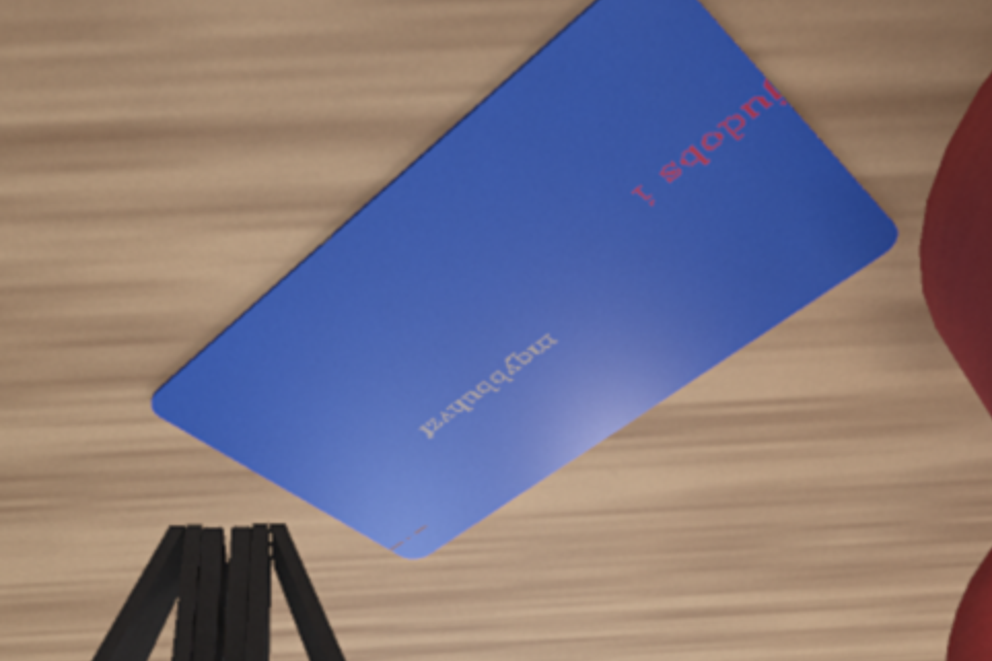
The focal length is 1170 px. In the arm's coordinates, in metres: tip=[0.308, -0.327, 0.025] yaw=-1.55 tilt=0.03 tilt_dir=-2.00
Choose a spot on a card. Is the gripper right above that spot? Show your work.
Card: pixel (536, 276)
Where the gripper would land: (238, 269)
Error right in the image ≈ 0.037 m
Error up in the image ≈ -0.003 m
Image right, in the arm's axes = (cos(yaw), sin(yaw)) = (cos(-1.55), sin(-1.55)) = (0.021, -1.000)
Image up, in the arm's axes = (-sin(yaw), cos(yaw)) = (1.000, 0.021)
Move = error right * image right + error up * image up = 0.037 * (0.021, -1.000) + (-0.003) * (1.000, 0.021) = (-0.002, -0.037) m
Goal = tip + move = (0.308, -0.327) + (-0.002, -0.037) = (0.306, -0.364) m
Distance to move = sqrt((-0.002)^2 + (-0.037)^2) = 0.037 m
Lined up (within 0.02 m)? 0.037 >= 0.02, so no
